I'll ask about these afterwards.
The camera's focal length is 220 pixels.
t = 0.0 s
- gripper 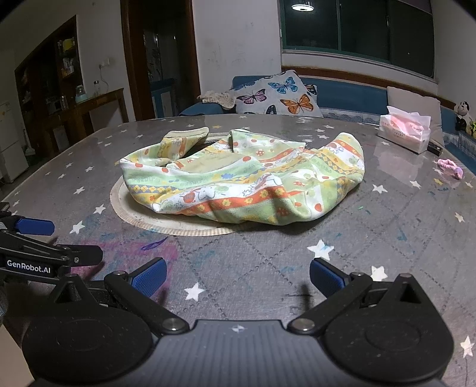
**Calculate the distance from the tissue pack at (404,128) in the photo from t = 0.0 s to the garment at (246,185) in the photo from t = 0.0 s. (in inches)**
17.0 in

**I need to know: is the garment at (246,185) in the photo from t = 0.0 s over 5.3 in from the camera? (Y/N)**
Y

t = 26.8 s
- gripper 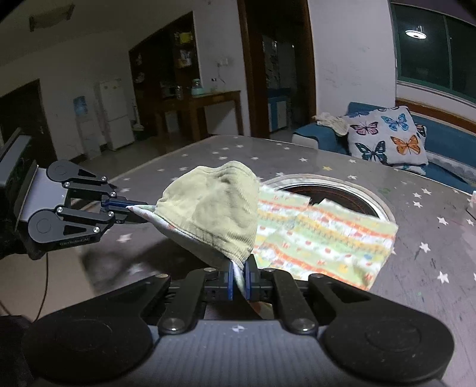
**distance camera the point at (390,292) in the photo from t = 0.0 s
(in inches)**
2.5 in

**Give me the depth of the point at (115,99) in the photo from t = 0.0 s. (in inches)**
79.5 in

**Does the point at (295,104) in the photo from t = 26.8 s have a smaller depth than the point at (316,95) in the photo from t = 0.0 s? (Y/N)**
N

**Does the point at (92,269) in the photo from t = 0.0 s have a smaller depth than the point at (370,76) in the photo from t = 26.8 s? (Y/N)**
Y

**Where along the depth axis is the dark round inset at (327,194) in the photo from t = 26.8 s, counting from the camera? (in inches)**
17.3 in

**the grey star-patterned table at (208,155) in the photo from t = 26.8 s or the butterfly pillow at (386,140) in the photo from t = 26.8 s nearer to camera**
the grey star-patterned table

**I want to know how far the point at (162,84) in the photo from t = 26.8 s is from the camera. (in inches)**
157.4 in

